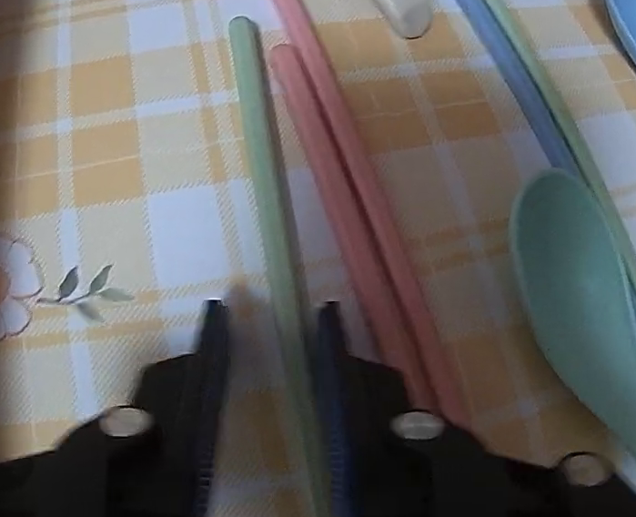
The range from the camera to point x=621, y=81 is 175 millimetres.
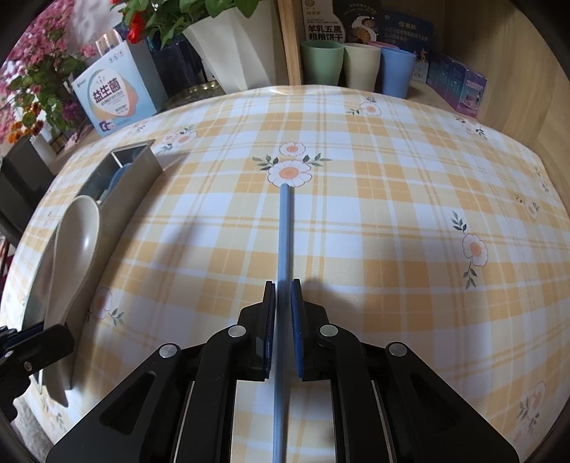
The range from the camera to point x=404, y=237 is 144 millimetres.
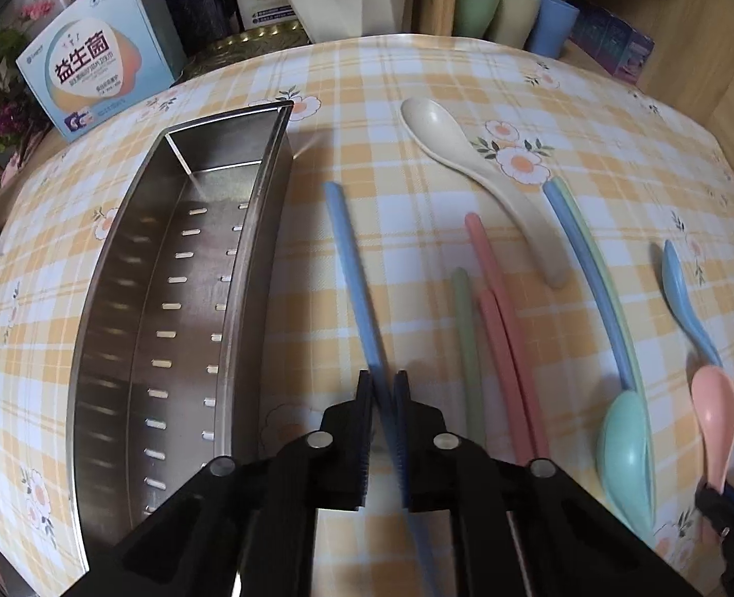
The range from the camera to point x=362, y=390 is 106 millimetres.
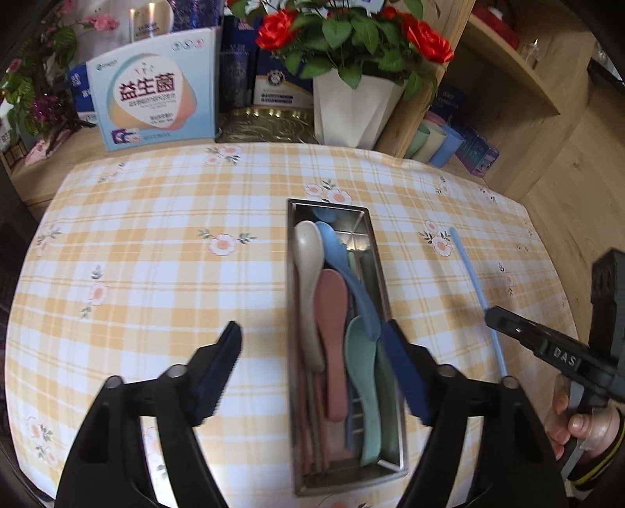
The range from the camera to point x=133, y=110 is 304 millimetres.
